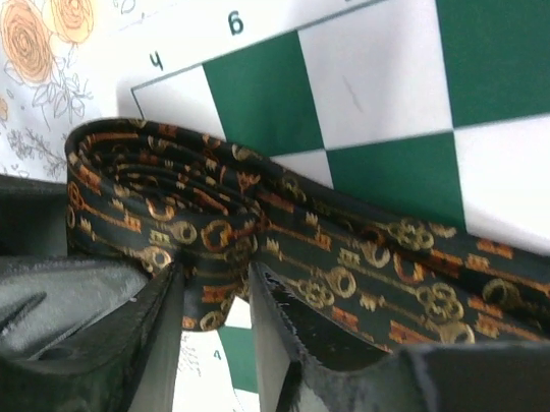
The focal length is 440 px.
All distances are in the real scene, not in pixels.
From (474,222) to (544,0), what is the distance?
0.183ft

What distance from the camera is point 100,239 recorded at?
14.4 centimetres

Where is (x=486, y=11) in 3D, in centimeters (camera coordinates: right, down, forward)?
(4.9, -4.5, 11.0)

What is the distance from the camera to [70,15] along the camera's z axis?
0.18 meters

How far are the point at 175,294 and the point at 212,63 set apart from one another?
0.08 m

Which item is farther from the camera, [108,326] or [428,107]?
[428,107]

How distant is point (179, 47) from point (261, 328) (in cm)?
10.2

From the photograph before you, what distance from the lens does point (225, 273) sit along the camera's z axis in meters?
0.14

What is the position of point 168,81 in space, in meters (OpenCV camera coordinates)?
(-0.040, -0.047, 0.164)

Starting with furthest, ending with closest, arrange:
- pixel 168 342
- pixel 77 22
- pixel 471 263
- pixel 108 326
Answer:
pixel 77 22
pixel 471 263
pixel 168 342
pixel 108 326

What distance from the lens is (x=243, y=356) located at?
204 mm

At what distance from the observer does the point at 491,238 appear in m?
0.13

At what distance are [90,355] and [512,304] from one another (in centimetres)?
11.5

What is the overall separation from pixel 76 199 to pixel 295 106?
0.08 m

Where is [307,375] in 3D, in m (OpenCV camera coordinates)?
(0.004, 0.023, 0.061)

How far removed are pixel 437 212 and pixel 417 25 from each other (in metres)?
0.05

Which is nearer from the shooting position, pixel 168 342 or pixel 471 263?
pixel 168 342

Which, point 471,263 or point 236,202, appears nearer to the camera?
point 471,263

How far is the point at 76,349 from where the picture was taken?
0.07m

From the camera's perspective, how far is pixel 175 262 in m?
0.14

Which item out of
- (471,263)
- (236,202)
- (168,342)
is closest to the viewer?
(168,342)

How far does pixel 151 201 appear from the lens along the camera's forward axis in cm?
13.3

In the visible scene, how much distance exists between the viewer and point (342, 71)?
131mm
